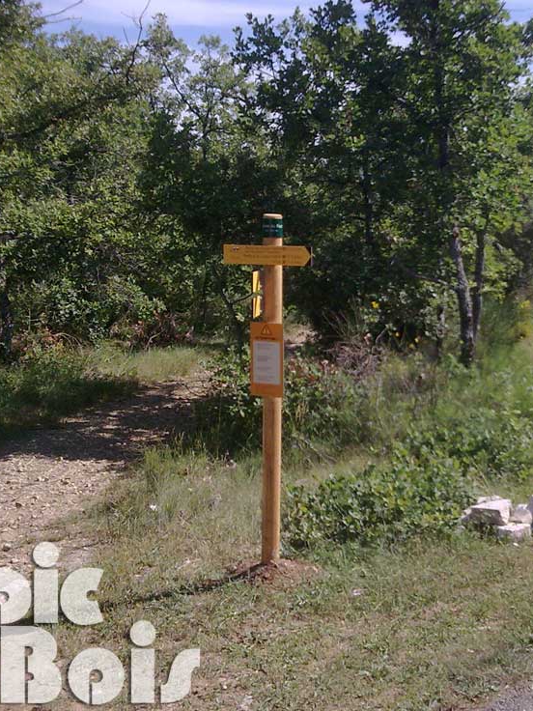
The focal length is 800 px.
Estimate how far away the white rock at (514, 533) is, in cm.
574.6
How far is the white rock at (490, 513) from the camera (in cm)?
591.4
